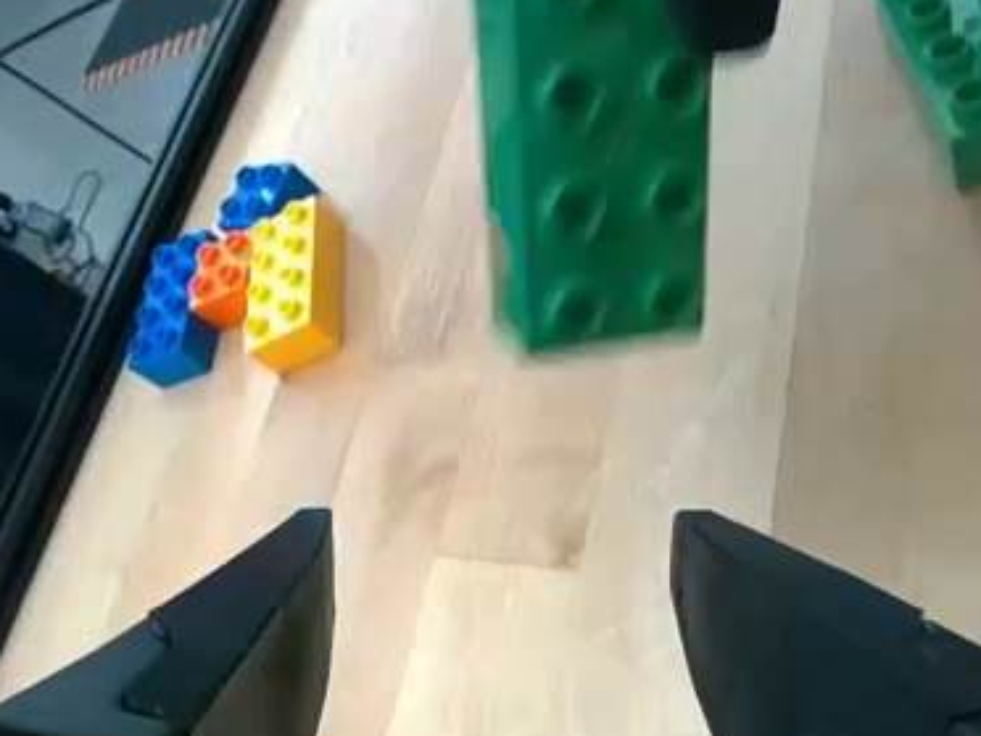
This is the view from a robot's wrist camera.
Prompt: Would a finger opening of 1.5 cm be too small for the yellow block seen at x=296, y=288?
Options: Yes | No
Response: Yes

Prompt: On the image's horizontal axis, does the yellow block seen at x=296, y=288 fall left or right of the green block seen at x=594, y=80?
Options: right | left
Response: left

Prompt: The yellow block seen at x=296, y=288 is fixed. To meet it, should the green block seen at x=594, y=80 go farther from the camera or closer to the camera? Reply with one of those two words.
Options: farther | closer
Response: farther

